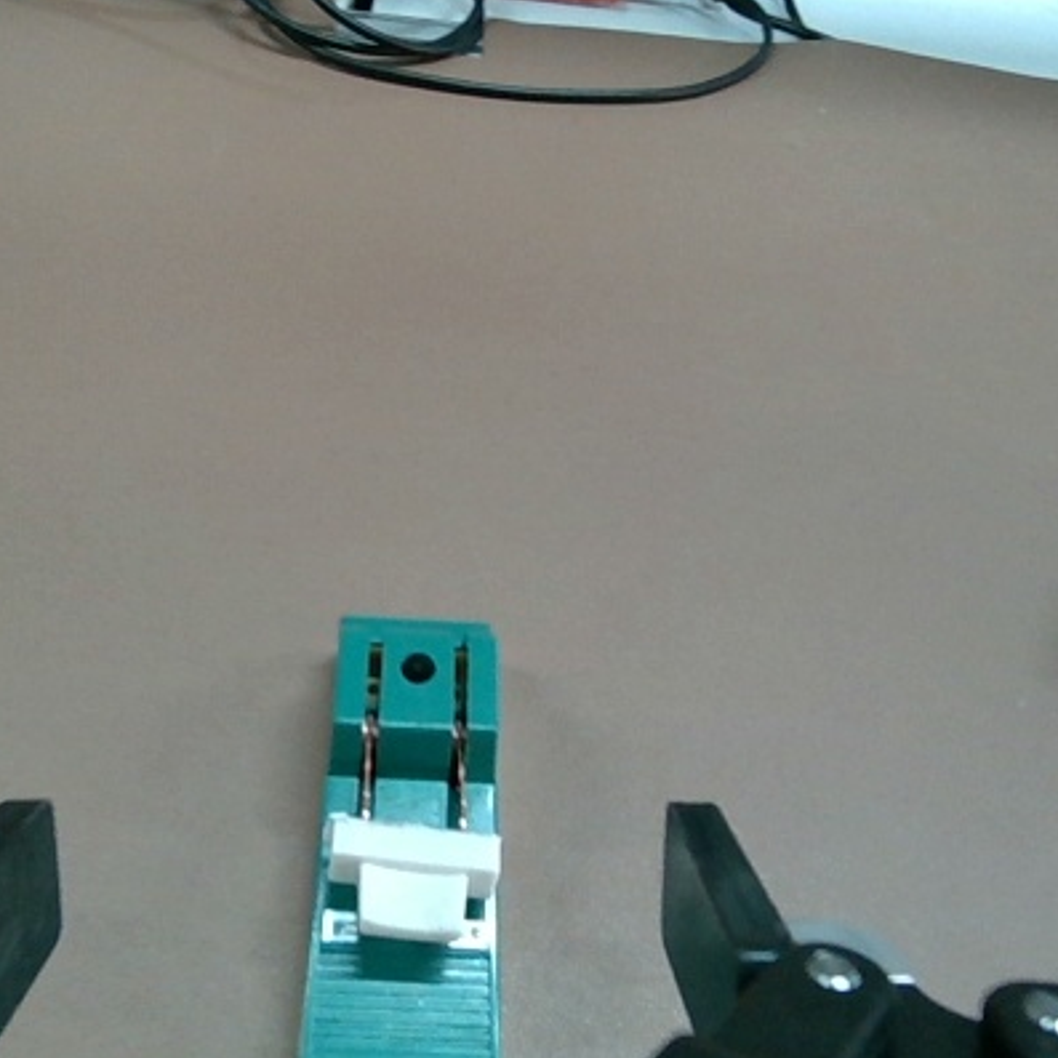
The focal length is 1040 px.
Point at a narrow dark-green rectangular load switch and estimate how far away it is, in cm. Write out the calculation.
Location: (406, 886)
Edges: (320, 862), (499, 864)
Size in the image = √((499 - 320)² + (864 - 862)²) = 179 px
Physical size ≈ 3.9 cm
Depth = focal length · physical size / size in the image = 1040 · 3.9 / 179 = 22.7 cm
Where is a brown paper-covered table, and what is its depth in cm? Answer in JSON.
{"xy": [390, 366], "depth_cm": 38.7}
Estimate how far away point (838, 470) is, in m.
0.373
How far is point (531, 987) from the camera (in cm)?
25.4
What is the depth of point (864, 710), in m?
0.311
